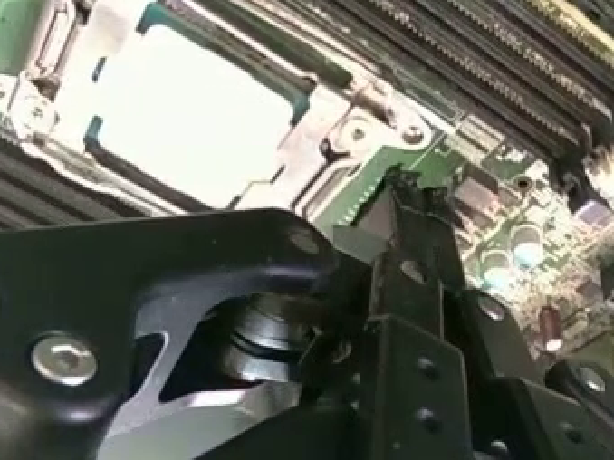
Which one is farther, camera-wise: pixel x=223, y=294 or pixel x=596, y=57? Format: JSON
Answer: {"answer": "pixel x=596, y=57"}
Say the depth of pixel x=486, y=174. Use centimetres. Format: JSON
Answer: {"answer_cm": 18.3}
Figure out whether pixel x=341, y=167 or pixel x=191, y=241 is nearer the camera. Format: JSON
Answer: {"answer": "pixel x=191, y=241"}
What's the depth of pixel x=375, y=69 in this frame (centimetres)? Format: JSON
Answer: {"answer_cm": 17.0}
